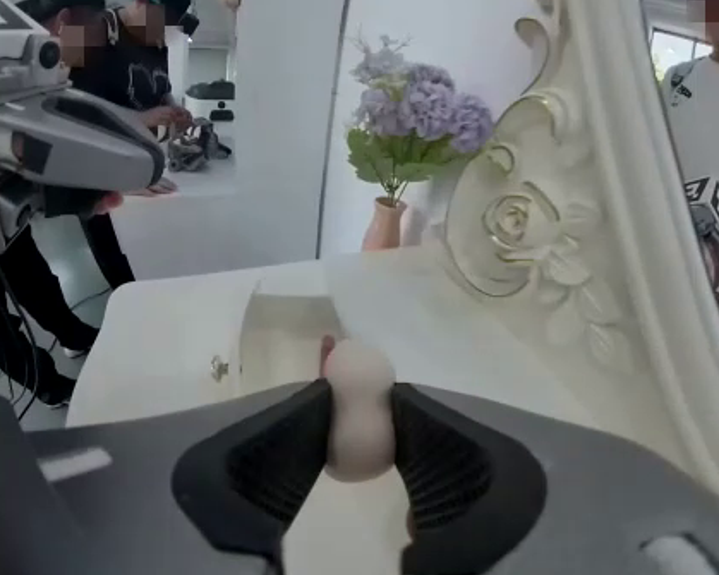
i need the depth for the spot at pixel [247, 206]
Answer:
Approx. 66.7 centimeters.
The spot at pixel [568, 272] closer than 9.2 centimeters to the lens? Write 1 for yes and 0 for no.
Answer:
0
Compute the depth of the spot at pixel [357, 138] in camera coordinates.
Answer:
Approx. 23.6 centimeters.
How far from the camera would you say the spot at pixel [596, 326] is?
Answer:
Approx. 14.8 centimeters.
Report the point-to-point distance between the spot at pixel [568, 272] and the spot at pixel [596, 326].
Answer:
Approx. 4.5 centimeters.
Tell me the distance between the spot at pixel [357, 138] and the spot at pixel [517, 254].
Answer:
Approx. 18.6 centimeters.
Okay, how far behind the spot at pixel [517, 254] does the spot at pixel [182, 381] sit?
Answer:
Approx. 5.1 centimeters.
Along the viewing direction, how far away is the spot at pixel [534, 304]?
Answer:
Approx. 19.2 centimeters.
